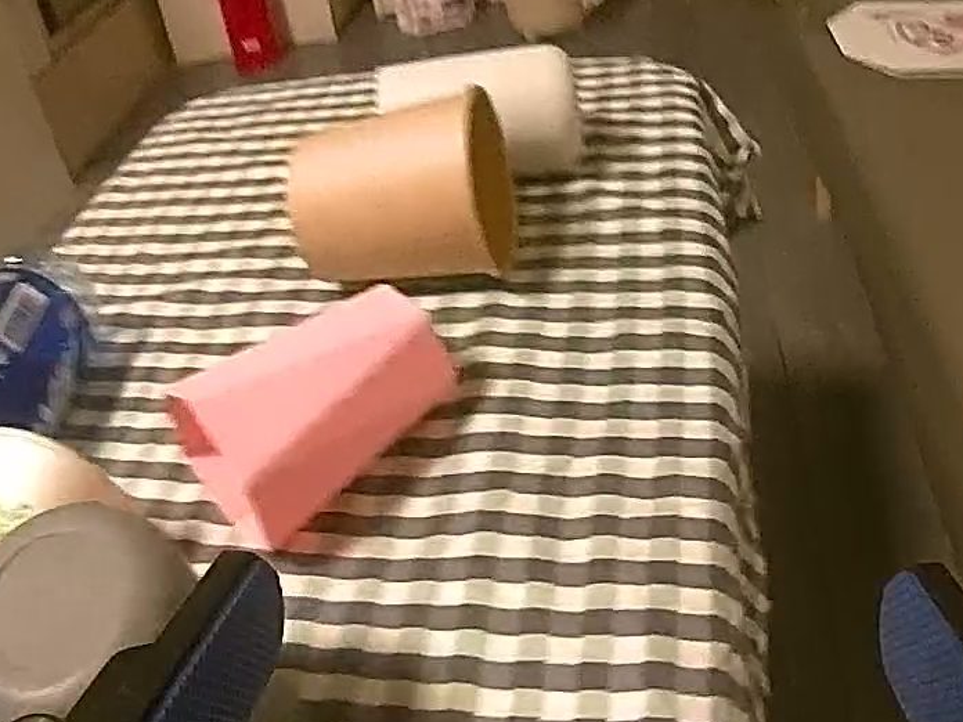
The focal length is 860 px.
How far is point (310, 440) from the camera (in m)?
0.271
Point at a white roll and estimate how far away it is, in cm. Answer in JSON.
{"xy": [527, 86], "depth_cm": 41.7}
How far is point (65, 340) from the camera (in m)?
0.334
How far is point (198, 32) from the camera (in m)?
1.932
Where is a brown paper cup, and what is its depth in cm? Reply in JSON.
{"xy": [389, 198], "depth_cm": 34.7}
